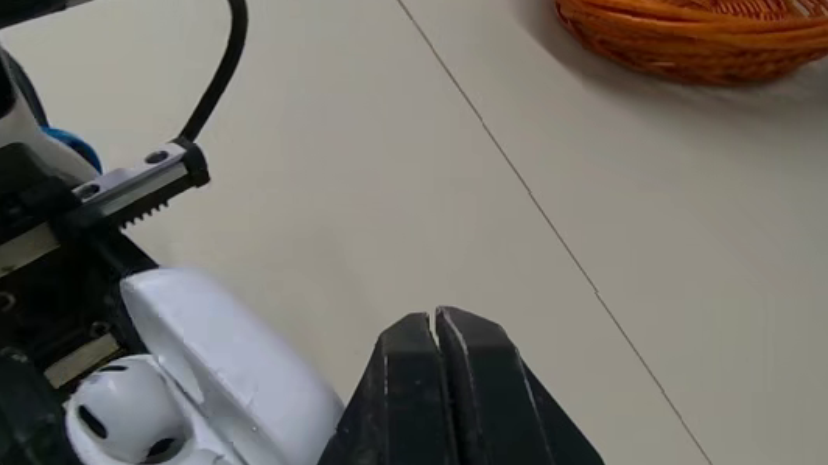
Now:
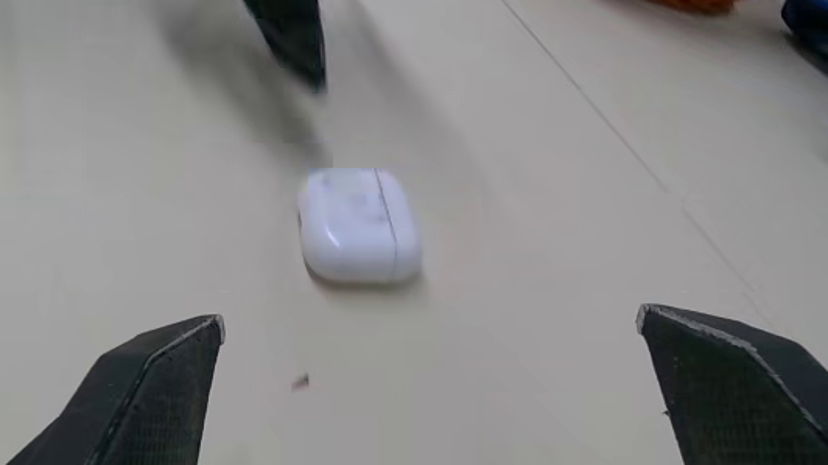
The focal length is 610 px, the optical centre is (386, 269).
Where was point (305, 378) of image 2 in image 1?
out of view
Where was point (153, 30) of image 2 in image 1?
hidden
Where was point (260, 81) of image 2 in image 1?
hidden
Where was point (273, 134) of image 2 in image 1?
hidden
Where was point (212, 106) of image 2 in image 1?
hidden
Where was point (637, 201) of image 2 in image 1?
[647, 445]
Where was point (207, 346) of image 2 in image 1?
on the gripper
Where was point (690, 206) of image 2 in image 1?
[719, 434]
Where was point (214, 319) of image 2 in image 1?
on the gripper
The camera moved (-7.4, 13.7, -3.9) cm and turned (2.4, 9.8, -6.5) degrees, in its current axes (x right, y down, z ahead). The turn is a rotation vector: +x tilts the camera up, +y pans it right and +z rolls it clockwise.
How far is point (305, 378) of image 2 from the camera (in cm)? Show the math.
Same point in image 1: out of view, so can't triangulate
Depth ≈ 19.9 cm
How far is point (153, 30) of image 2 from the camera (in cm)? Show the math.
Same point in image 1: hidden, so can't triangulate
Depth ≈ 30.3 cm
